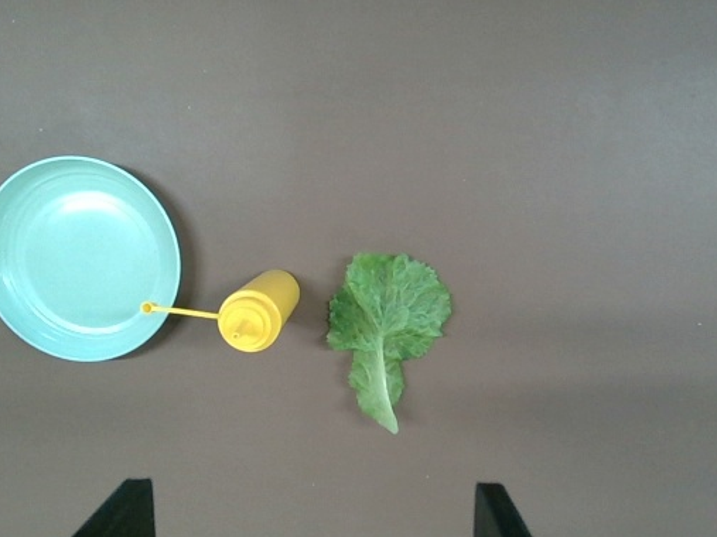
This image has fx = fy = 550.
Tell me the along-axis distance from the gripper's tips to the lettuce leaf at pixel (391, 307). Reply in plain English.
The lettuce leaf at pixel (391, 307): 0.368 m.
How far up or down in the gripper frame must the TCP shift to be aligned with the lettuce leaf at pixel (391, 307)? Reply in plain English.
Jog 0.006 m up.
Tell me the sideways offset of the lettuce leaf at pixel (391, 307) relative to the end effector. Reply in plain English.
0.048 m to the right, more or less.
